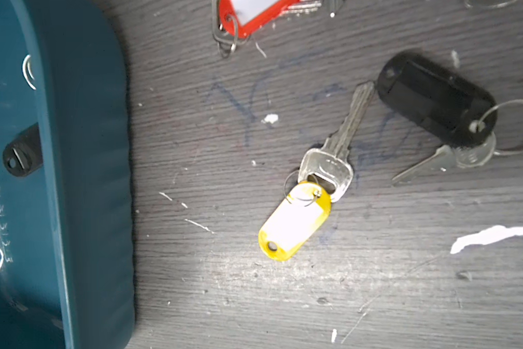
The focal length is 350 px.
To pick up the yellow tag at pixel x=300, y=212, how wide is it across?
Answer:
2.2 centimetres
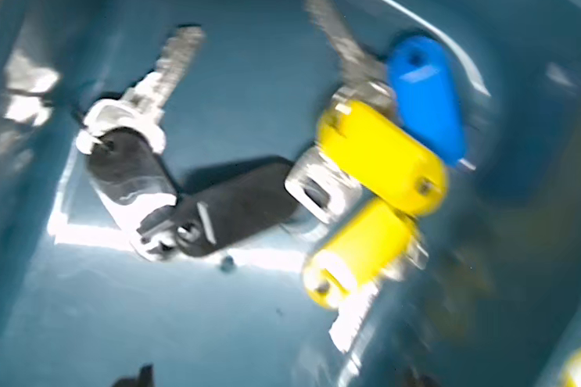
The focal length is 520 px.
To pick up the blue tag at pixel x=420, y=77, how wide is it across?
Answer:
2.1 centimetres
